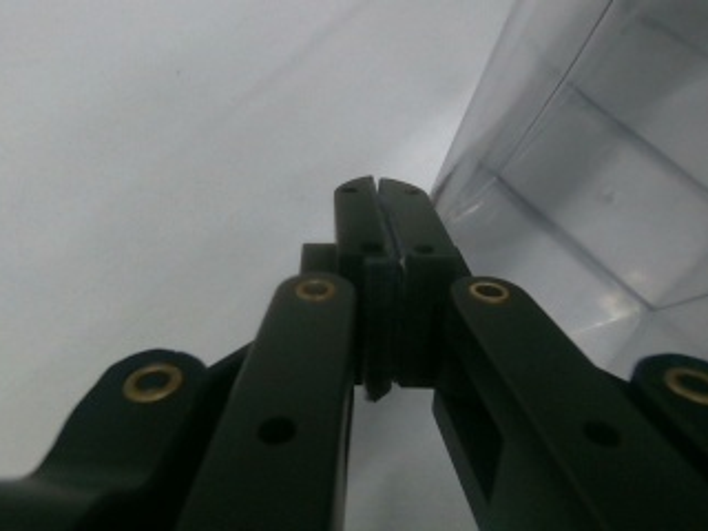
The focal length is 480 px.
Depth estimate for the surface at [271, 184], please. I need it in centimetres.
The camera is 13 centimetres from the surface at [271, 184].
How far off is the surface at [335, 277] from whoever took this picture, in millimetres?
Roughly 84 millimetres.
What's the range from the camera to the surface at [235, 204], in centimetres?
Roughly 13 centimetres from the viewpoint.
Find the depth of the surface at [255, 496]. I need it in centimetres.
The depth is 5 centimetres.
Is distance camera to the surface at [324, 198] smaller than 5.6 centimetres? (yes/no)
No
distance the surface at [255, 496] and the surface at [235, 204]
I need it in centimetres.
Straight line: 10 centimetres.
